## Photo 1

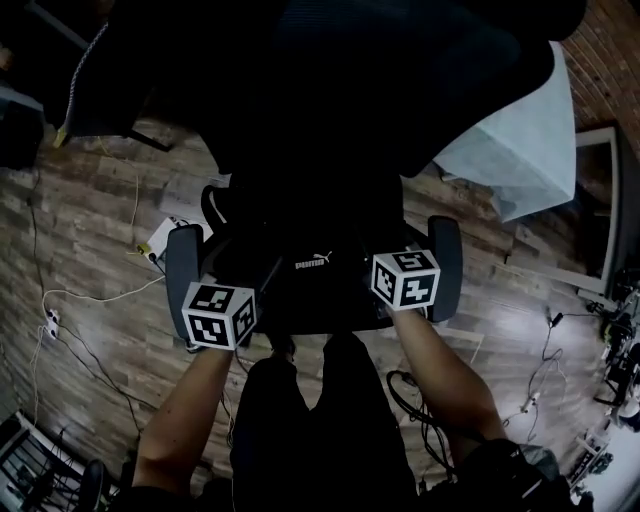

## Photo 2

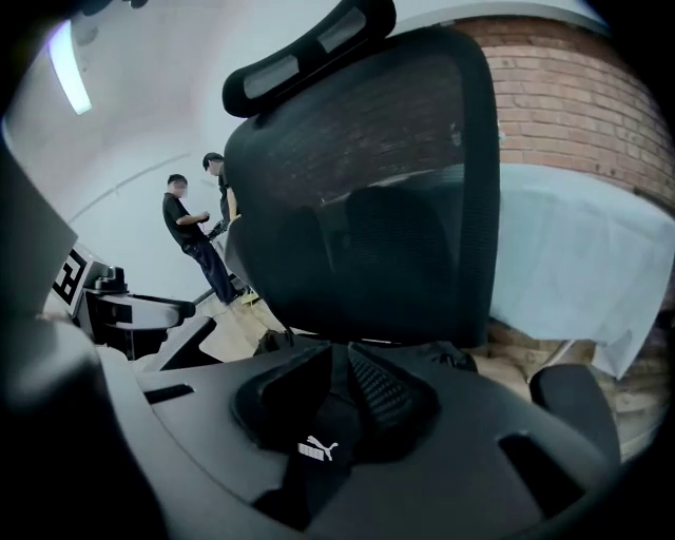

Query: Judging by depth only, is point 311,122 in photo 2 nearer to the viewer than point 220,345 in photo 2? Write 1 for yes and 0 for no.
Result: 1
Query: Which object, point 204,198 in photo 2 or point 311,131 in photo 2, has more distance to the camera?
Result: My answer is point 204,198 in photo 2.
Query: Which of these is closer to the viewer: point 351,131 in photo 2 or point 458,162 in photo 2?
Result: Point 458,162 in photo 2 is closest.
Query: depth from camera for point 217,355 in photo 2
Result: It's 107.4cm away.
